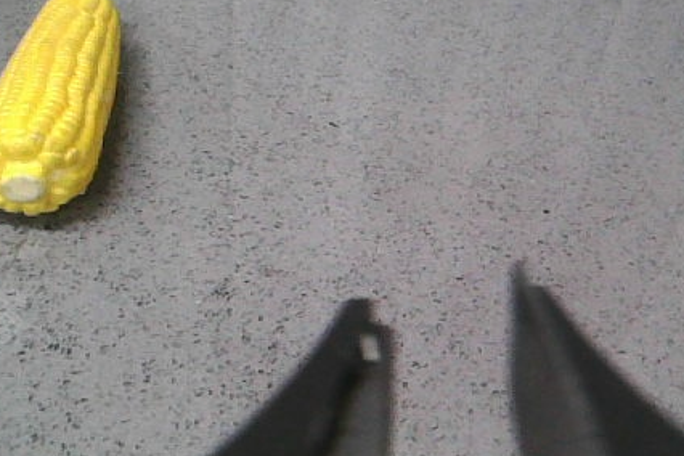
| the yellow corn @ (37, 137) left-right relation to gripper | left |
| end effector to the yellow corn @ (37, 137) axial | 202 mm |
